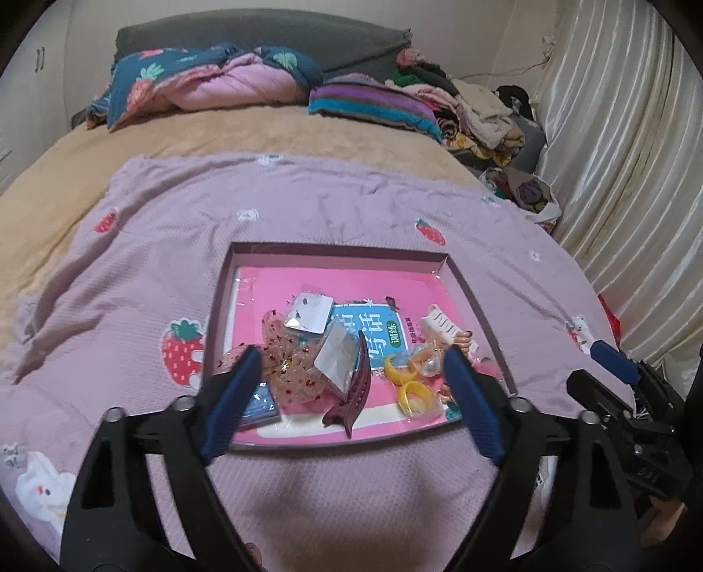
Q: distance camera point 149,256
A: 27.5 cm.
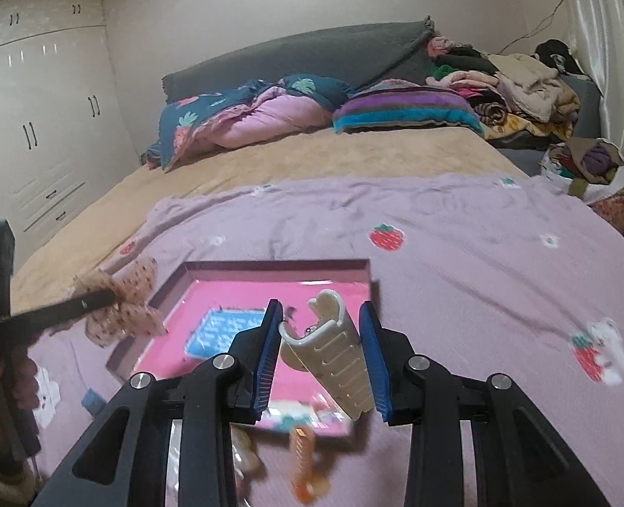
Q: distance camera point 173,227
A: 61.5 cm.
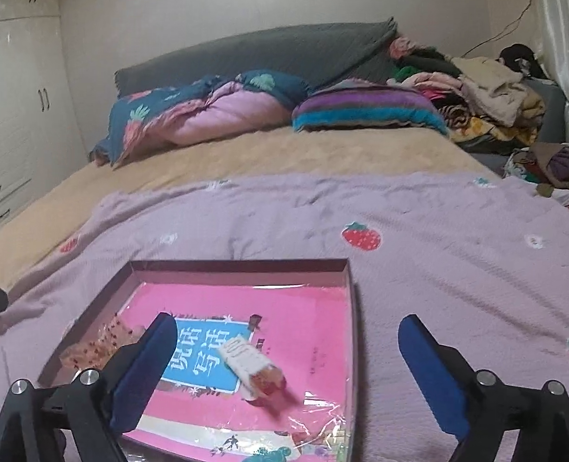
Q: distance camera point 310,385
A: 21.7 cm.
